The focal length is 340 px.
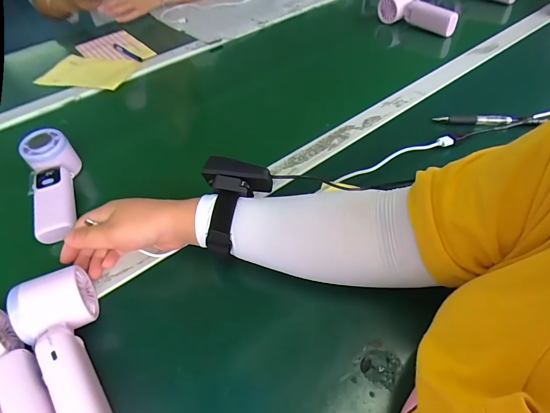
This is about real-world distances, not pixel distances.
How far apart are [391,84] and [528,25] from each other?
28.8 cm

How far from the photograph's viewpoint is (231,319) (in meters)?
0.375

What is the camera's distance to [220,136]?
3.654 ft

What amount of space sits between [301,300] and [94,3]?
0.907 metres

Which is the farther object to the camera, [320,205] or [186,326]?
[186,326]

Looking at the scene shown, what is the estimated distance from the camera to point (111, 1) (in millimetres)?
818

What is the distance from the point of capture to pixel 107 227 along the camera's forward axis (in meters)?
0.324

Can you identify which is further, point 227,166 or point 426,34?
point 426,34

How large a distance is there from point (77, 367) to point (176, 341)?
4.31 inches

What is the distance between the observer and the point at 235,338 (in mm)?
368

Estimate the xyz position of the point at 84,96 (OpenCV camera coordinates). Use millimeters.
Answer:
(-360, -208, 648)

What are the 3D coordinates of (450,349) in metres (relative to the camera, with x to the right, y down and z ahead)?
(0.103, 0.084, 0.201)

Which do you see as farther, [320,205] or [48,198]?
[48,198]

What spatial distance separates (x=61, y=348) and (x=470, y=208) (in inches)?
12.62

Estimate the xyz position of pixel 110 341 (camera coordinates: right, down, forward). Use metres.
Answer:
(-0.164, 0.135, 0.344)

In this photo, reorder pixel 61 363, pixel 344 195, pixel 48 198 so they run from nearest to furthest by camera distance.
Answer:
1. pixel 61 363
2. pixel 344 195
3. pixel 48 198

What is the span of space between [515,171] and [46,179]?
1.599 feet

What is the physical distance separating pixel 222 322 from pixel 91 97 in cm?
52.3

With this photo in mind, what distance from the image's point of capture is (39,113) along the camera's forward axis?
0.642m

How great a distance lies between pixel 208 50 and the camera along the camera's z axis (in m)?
0.770

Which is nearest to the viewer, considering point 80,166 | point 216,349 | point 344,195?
point 344,195

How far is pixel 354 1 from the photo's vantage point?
2.838 ft

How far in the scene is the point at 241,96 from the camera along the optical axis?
968 mm
